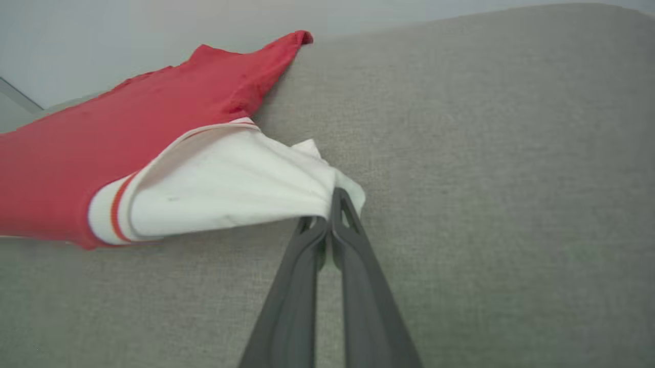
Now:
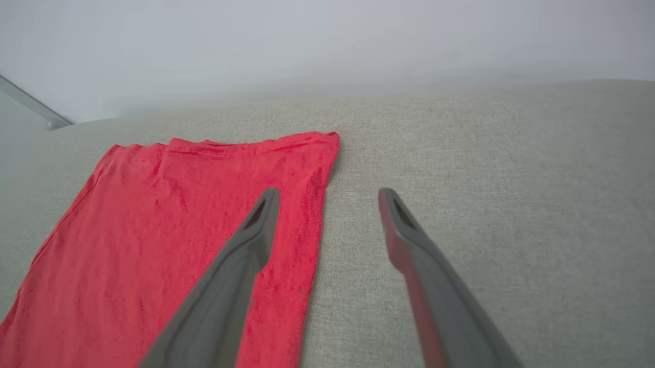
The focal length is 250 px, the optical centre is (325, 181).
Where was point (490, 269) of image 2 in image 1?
[402, 127]
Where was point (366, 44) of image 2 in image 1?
[311, 16]
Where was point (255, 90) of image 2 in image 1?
hidden
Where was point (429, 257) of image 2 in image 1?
on the gripper
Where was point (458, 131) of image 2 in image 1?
[380, 50]
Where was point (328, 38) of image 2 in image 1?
[277, 12]
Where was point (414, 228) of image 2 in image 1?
on the gripper
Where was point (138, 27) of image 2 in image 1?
[101, 14]
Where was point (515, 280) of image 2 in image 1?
[423, 131]
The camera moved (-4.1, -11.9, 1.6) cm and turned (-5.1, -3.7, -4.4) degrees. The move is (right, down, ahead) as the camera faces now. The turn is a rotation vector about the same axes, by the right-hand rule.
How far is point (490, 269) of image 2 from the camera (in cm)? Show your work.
Match in image 1: (402, 127)
Lens distortion: small
Without the rotation = (402, 127) rotated by (5.1, 3.7, 4.4) degrees = (427, 109)
Shift in y = 109 - 269 = -160 px
Pixels from centre = 109 - 181 = -72 px
Depth = (focal length · move down - pixels from centre · move ahead) / shift = (250 · (-11.9) - (-72) · 1.6) / (-160) = (-2975 - (-115.2)) / (-160) = -2859.8 / (-160) = 17.9 cm
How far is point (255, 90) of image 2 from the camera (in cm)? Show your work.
Match in image 1: hidden, so can't triangulate
Estimated depth ≈ 53.5 cm
